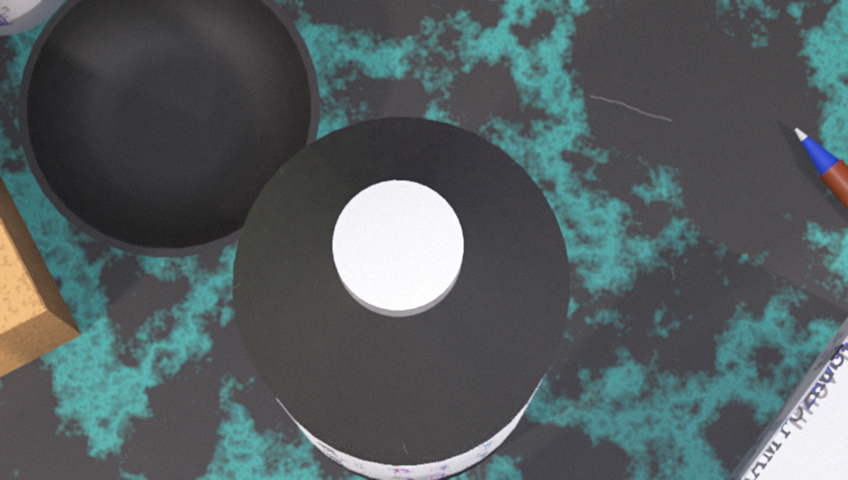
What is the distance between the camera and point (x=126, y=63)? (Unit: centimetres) ~93cm
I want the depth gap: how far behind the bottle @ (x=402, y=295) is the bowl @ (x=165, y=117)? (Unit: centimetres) ~32cm
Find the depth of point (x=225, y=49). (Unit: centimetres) ~93cm
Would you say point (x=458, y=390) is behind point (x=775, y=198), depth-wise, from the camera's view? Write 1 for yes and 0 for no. 0
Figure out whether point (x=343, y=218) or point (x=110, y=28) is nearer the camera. Point (x=343, y=218)
